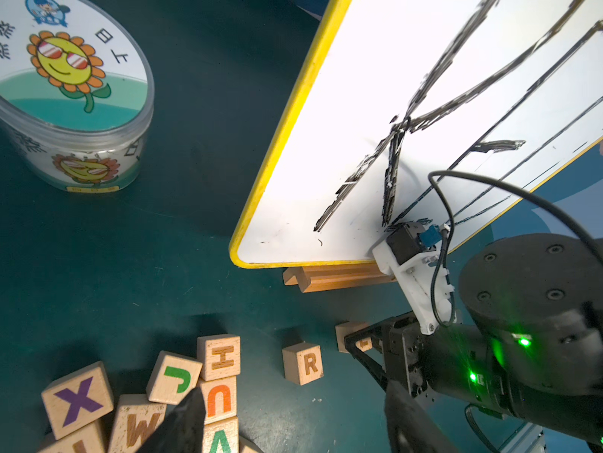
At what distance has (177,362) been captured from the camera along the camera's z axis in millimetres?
178

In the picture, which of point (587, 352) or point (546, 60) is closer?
point (587, 352)

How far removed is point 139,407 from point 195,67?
0.296m

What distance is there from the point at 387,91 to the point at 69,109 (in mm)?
164

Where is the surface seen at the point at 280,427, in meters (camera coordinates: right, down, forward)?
(-0.021, 0.189, 0.240)

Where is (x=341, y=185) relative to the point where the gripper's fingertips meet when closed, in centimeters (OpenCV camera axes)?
(3.0, -8.2, 8.3)

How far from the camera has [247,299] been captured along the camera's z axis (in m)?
0.251

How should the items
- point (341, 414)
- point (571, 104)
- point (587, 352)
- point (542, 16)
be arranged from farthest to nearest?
1. point (341, 414)
2. point (571, 104)
3. point (542, 16)
4. point (587, 352)

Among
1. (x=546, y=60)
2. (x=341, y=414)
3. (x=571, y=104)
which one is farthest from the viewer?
(x=341, y=414)

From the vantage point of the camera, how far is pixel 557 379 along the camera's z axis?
4.88 inches

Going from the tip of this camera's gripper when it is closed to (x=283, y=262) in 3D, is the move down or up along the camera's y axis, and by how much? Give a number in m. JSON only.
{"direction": "up", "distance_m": 0.027}

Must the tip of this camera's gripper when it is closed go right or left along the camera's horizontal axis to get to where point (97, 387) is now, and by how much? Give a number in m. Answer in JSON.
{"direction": "left", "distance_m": 0.128}

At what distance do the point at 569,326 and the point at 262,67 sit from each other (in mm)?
361

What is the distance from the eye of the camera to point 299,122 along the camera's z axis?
0.127m

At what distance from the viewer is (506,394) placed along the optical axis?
0.544 ft

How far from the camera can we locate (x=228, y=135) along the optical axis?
282 mm

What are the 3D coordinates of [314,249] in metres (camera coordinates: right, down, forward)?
(0.011, 0.020, 0.226)

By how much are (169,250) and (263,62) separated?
0.837 feet

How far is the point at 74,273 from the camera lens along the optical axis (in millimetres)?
179

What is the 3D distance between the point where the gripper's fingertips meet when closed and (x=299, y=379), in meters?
0.163

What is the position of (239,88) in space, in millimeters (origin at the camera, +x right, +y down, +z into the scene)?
(-73, -148, 306)

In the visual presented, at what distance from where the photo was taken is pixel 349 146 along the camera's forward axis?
15.2cm

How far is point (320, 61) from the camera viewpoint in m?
0.110

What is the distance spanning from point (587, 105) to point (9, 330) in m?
0.449

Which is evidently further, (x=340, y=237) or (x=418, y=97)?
(x=340, y=237)

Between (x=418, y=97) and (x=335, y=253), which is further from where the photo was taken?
(x=335, y=253)

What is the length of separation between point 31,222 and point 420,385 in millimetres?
316
